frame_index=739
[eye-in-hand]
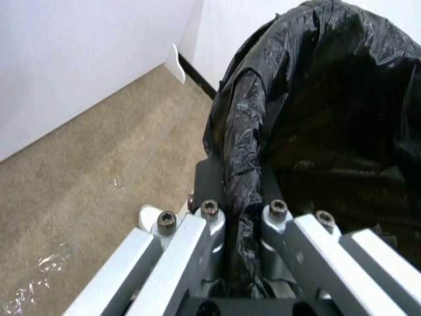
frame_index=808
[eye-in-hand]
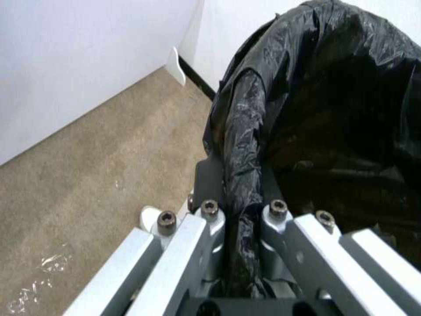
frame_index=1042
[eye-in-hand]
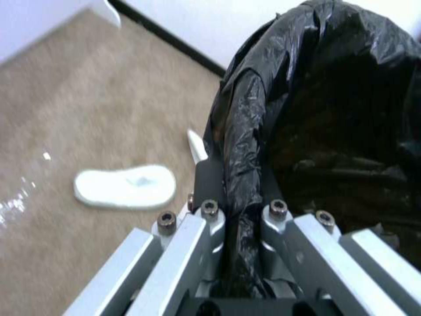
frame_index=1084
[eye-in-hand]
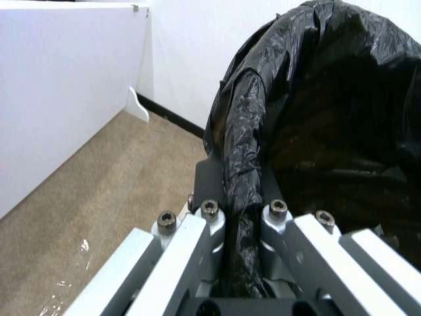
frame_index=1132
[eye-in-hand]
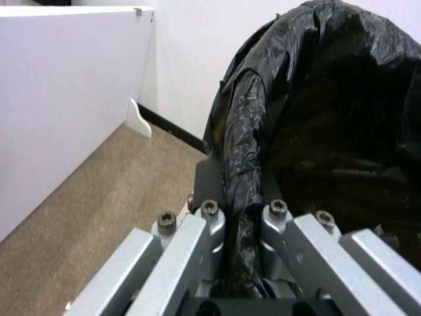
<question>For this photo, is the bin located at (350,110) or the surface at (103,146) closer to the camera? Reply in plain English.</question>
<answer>The bin located at (350,110), it seems.</answer>
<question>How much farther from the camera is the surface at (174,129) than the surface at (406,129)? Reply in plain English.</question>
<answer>It's 96.8 cm deeper.</answer>
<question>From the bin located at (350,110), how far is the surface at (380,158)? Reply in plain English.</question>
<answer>About 4.4 cm, straight-line.</answer>
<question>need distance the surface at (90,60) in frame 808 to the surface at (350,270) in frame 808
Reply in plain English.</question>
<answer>I'd say 68.7 cm.</answer>
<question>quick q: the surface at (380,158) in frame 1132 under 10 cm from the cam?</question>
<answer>no</answer>
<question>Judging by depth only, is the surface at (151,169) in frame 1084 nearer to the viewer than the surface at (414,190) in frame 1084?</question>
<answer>no</answer>
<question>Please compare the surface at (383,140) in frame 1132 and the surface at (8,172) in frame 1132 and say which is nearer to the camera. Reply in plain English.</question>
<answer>The surface at (383,140) in frame 1132 sits closer.</answer>
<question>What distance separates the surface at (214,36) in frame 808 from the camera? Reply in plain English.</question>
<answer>Around 116.8 cm.</answer>
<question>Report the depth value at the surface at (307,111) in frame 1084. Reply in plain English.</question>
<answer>Somewhere near 16.9 cm.</answer>
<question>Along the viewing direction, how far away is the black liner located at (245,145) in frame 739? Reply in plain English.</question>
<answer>11.2 cm.</answer>
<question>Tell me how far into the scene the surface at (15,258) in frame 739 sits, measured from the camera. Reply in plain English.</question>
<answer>44.7 cm from the camera.</answer>
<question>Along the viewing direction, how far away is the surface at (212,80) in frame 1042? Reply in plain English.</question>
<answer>It's 115.8 cm away.</answer>
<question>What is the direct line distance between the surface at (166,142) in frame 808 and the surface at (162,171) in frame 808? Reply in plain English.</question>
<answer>approx 13.0 cm</answer>
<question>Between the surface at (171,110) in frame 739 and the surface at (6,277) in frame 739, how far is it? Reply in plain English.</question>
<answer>71.3 cm or so.</answer>
